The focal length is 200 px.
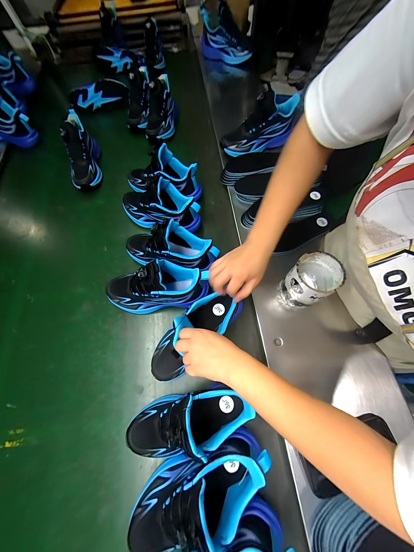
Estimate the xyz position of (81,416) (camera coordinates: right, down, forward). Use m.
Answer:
(-0.259, 0.290, 0.405)

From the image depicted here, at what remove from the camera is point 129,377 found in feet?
1.40

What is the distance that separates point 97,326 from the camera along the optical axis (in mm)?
479

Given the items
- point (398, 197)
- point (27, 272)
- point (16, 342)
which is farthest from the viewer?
point (27, 272)

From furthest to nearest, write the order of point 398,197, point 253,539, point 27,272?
point 27,272 > point 253,539 > point 398,197

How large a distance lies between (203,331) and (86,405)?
326 mm

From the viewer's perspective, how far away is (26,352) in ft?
1.52

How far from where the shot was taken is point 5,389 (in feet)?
1.41

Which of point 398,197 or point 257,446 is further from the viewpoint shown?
point 257,446

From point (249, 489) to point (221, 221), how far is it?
0.57 meters

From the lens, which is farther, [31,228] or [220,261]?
[31,228]

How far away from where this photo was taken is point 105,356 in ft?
1.47

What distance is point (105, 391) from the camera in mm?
420

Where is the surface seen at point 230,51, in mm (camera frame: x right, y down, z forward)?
(99, -955, 835)

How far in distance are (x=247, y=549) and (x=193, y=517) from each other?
103 mm

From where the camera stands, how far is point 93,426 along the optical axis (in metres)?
0.40

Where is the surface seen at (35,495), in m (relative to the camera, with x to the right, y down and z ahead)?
(-0.313, 0.400, 0.358)

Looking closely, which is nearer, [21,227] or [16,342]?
[16,342]

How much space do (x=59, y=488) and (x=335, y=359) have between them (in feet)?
2.23

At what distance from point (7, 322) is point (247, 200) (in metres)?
0.71

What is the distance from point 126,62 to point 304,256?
1.14 m

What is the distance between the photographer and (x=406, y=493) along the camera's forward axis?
0.502 feet

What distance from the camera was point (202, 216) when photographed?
59.4 centimetres
